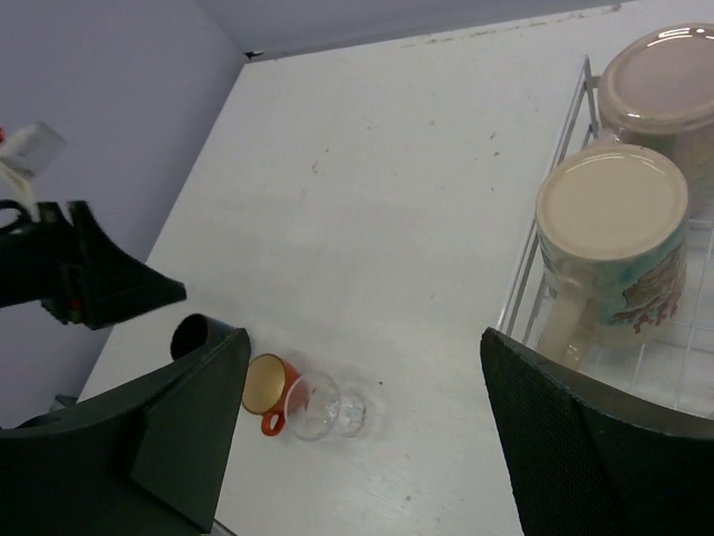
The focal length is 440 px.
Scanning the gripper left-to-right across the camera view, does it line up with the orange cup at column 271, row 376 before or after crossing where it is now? Before
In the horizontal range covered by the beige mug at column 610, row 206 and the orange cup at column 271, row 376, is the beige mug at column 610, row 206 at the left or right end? Right
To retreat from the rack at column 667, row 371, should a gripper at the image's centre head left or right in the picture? Left
